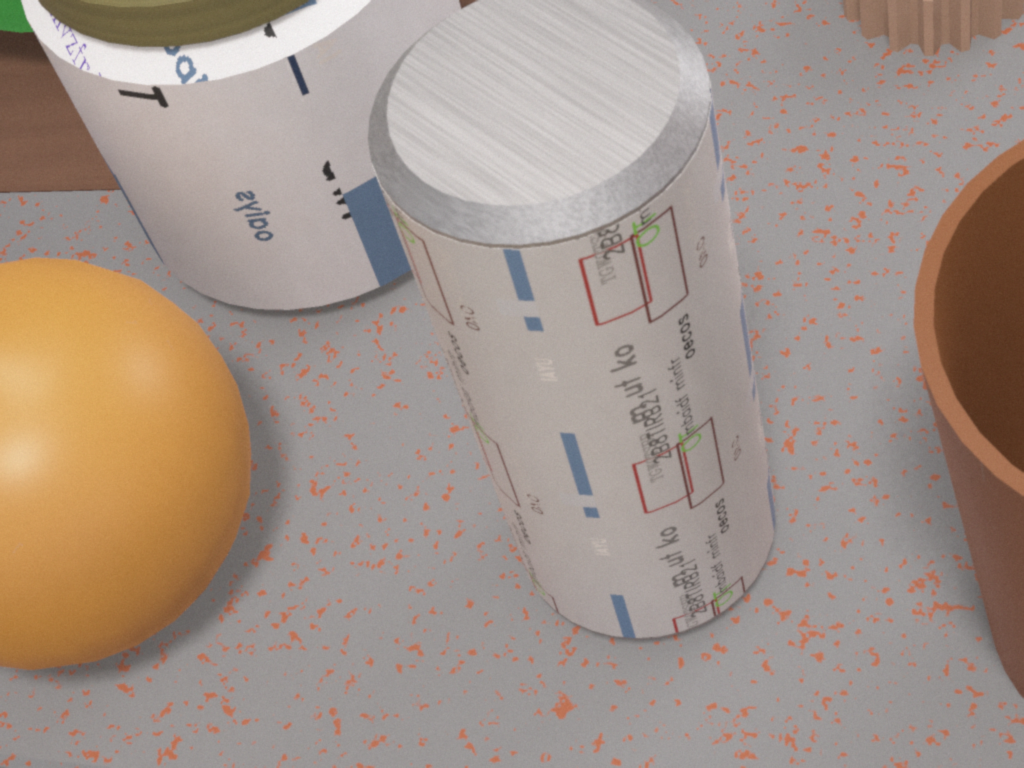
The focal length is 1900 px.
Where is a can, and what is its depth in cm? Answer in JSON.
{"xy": [587, 299], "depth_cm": 28.6}
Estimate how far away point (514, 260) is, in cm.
27.9
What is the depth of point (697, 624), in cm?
37.5
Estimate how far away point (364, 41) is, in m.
0.386
